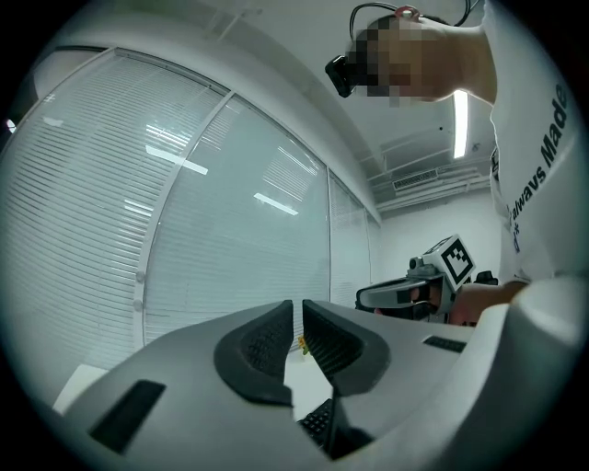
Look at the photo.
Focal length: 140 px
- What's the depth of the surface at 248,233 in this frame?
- 25.9in
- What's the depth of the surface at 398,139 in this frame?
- 65.8in
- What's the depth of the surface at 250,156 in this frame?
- 29.0in
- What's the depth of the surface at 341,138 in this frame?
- 75.4in
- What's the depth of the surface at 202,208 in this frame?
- 20.0in
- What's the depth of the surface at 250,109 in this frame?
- 30.0in
